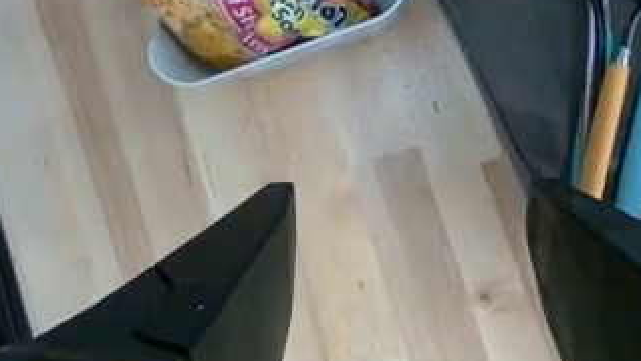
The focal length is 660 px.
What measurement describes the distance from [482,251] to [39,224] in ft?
0.92

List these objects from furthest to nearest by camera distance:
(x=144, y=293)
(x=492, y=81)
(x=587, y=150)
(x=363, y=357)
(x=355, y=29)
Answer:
1. (x=363, y=357)
2. (x=492, y=81)
3. (x=587, y=150)
4. (x=355, y=29)
5. (x=144, y=293)

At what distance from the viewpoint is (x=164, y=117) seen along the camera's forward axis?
41.5 cm

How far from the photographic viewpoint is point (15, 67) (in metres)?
0.43

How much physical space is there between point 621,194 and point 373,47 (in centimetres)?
16.0

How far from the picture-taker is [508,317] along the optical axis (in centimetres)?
38.1

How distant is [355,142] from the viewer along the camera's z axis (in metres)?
0.39

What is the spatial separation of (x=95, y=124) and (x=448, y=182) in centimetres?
22.4

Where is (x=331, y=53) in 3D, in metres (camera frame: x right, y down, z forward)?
(0.007, -0.076, 0.389)

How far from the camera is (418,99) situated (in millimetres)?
381

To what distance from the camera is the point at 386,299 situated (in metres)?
0.40

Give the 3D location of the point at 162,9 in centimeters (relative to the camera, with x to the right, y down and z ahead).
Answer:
(-8.0, -8.7, 33.0)

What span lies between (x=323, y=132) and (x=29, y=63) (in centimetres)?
20.0

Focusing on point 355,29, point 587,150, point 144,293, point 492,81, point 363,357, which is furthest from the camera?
point 363,357

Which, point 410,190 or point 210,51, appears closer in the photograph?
point 210,51

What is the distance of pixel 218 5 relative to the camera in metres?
0.32

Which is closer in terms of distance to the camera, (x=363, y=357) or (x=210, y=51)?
(x=210, y=51)

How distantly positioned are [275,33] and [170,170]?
0.14 m

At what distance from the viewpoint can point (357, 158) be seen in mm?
392

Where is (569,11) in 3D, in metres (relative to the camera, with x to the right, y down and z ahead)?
(0.141, -0.096, 0.356)

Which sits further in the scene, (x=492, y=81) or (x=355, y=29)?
(x=492, y=81)

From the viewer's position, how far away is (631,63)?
13.39 inches

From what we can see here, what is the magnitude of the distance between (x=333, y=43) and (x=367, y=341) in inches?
7.14
